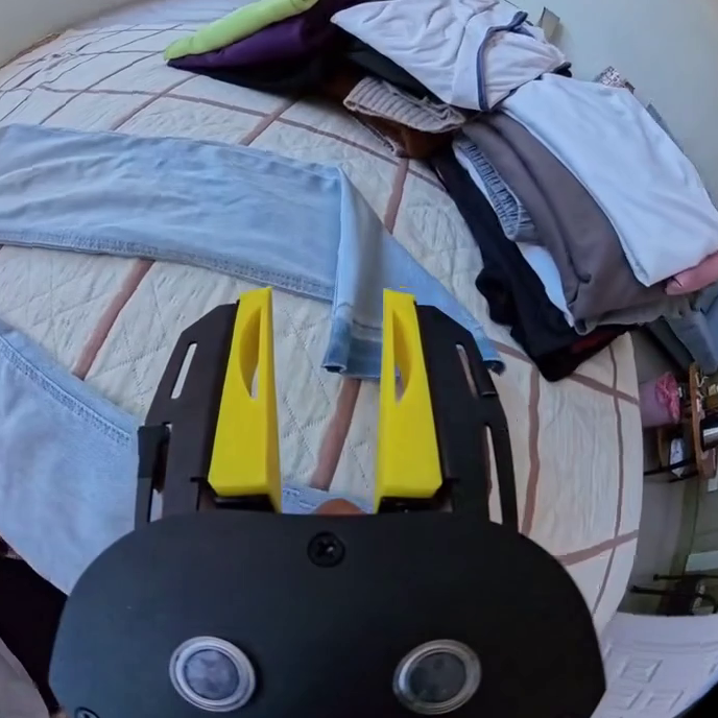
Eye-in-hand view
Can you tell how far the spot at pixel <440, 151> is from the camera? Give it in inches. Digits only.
11.4
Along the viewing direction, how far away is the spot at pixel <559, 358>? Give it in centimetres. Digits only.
23.4
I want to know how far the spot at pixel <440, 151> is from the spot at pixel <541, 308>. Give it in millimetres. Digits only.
222
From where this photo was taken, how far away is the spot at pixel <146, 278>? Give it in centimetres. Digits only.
16.4
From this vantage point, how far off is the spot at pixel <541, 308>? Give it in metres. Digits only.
0.222
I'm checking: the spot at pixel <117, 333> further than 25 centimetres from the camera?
no
